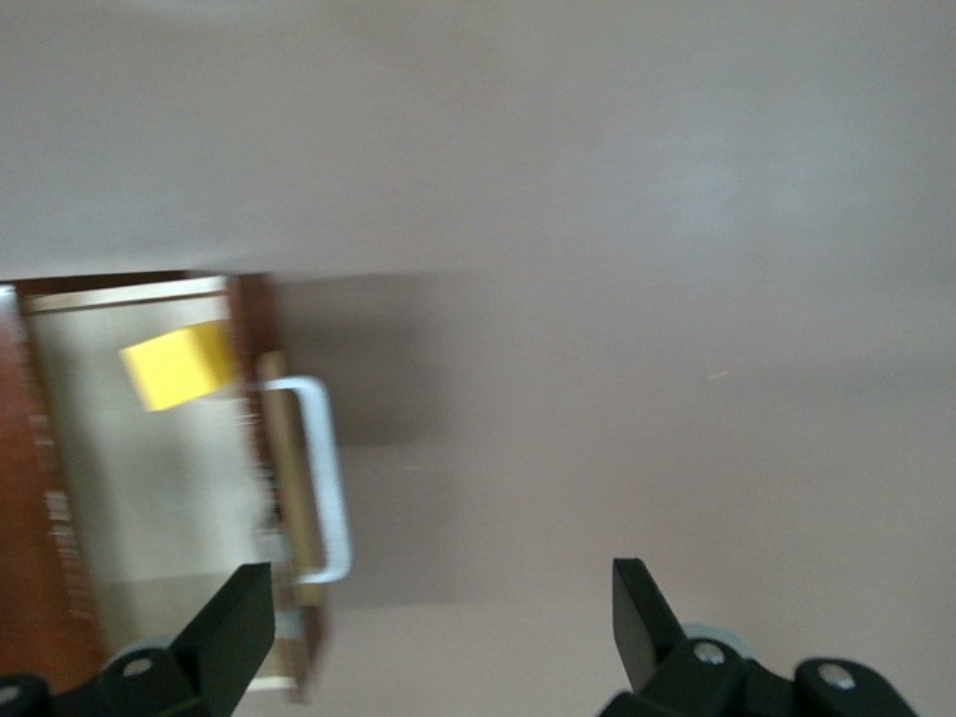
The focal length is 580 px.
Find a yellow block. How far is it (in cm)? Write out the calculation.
Pixel: (177, 366)
Endpoints: (169, 333), (192, 398)
Apparent size = √((192 - 169)² + (398 - 333)²) = 69 px
Real size ≈ 4.6 cm
Distance = focal length × real size / apparent size = 580 × 4.6 / 69 = 38.7 cm
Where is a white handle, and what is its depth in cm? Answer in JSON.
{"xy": [314, 396], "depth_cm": 42.8}
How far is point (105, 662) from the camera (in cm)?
41.6
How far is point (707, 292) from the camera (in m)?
0.546
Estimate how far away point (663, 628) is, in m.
0.115
